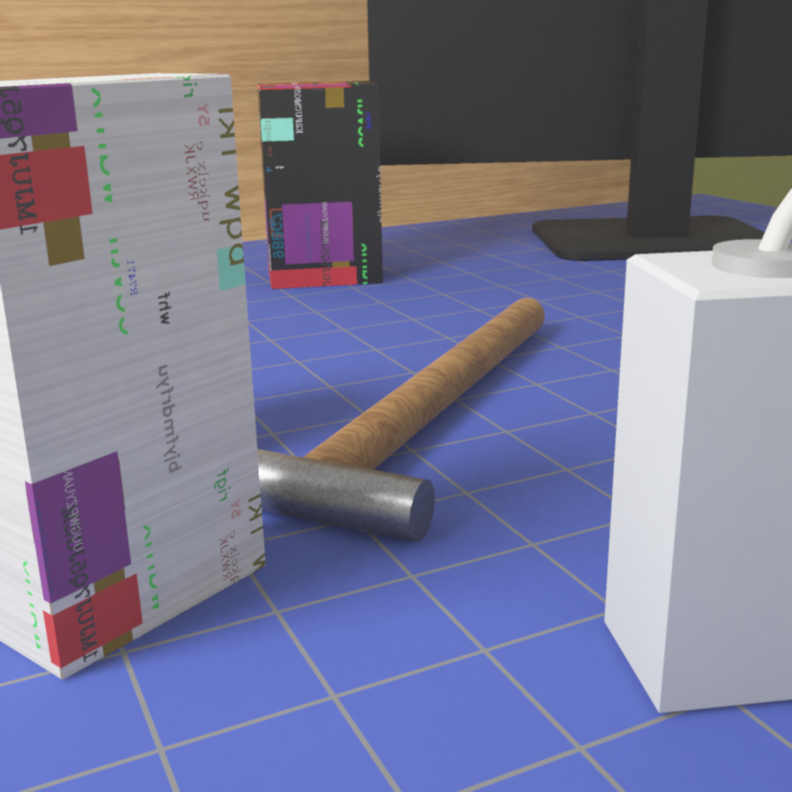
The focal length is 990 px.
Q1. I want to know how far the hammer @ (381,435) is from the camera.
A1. The camera is 474 millimeters from the hammer @ (381,435).

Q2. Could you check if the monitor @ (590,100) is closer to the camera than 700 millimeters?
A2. no

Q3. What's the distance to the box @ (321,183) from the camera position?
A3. 813 millimeters from the camera.

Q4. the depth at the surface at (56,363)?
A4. Approximately 302 millimeters.

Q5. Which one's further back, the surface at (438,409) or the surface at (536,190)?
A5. My answer is the surface at (536,190).

